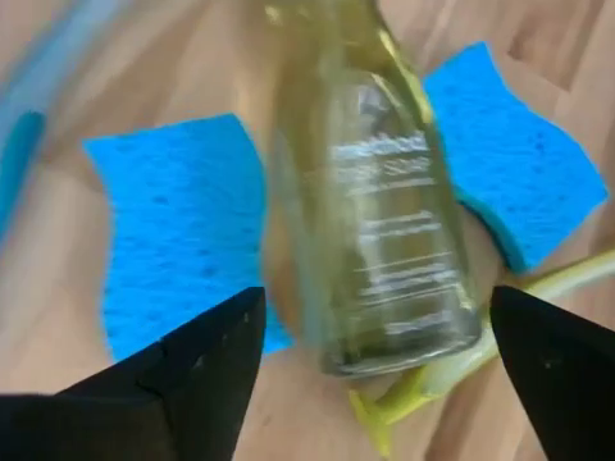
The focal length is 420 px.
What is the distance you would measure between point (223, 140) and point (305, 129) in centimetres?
5.3

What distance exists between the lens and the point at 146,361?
6.8cm

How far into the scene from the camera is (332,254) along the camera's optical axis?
0.136 meters

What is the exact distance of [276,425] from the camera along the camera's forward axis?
0.184m

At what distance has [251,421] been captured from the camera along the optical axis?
0.603 ft

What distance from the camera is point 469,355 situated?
0.173 meters

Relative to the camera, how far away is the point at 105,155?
6.98 inches

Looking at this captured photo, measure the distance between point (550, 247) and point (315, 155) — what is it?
131 millimetres

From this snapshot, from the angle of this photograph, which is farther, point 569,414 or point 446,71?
point 446,71

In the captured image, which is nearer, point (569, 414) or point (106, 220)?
point (569, 414)

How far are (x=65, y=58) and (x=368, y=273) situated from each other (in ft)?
0.521

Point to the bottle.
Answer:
[370, 243]

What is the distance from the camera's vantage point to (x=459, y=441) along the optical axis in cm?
19.1

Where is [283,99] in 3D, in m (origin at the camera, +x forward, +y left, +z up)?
(0.157, 0.008, 0.049)

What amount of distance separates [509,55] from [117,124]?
209 millimetres

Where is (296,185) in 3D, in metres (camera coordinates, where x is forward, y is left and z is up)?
(0.147, 0.003, 0.016)

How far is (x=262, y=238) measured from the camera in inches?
7.04

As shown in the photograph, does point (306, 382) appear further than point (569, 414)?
Yes
